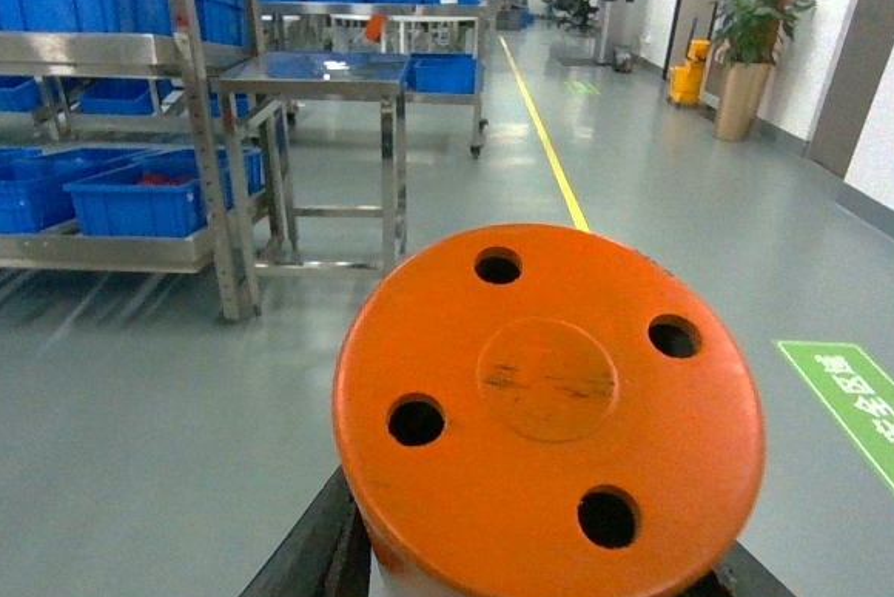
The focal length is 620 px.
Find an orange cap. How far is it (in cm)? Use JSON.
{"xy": [547, 411], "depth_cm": 6.4}
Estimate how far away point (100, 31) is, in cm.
154.6
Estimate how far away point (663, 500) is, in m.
0.06
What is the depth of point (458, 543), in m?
0.06
